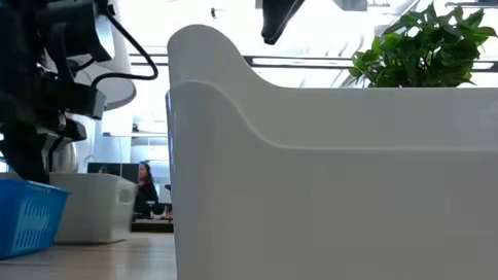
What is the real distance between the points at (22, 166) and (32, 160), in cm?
1.3
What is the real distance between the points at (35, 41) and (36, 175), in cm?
15.0
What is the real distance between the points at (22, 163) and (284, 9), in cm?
32.0
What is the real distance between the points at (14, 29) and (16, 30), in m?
0.002
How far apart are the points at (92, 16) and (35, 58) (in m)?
0.081
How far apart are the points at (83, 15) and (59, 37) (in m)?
0.036
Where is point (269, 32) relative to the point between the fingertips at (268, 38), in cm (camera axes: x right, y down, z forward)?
-0.1, 0.3, -2.0
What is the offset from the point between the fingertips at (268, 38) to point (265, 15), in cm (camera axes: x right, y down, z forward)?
-0.5, -0.8, -2.7
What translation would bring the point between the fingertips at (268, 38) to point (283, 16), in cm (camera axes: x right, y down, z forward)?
1.0, -0.6, -2.9
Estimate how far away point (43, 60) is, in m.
0.385
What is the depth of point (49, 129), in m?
0.432
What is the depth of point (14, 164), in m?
0.375
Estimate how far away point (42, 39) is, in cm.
37.2
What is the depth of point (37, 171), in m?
0.381
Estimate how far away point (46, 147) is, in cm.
38.5
